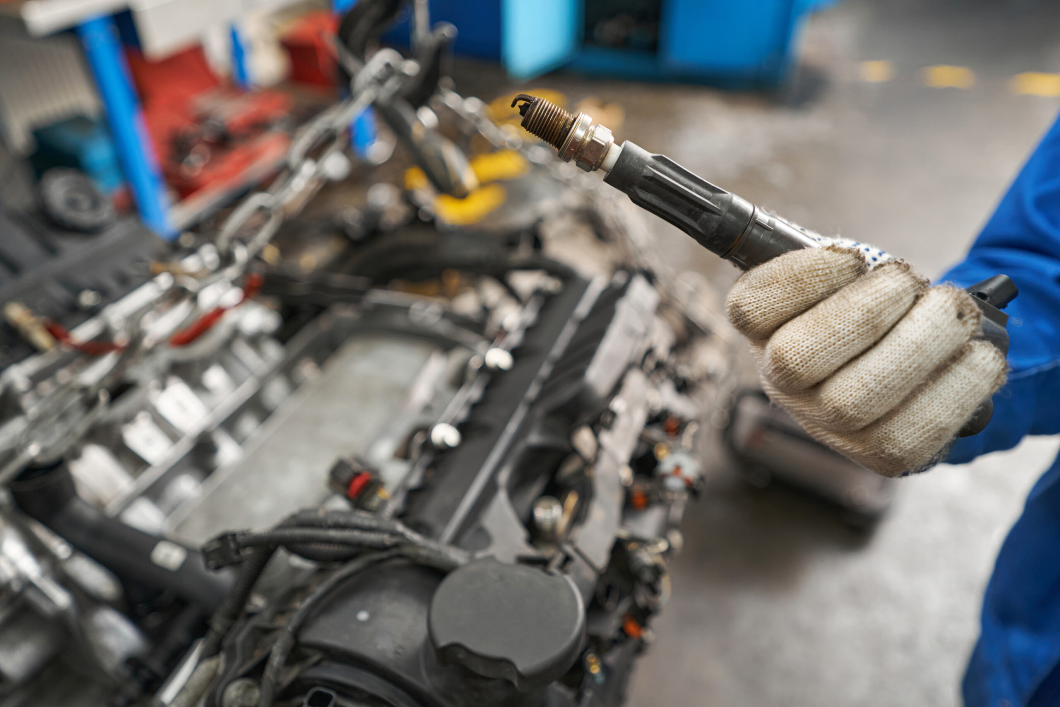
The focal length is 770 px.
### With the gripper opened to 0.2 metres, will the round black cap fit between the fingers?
yes

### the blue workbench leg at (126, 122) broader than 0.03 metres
yes

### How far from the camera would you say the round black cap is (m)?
0.448 metres

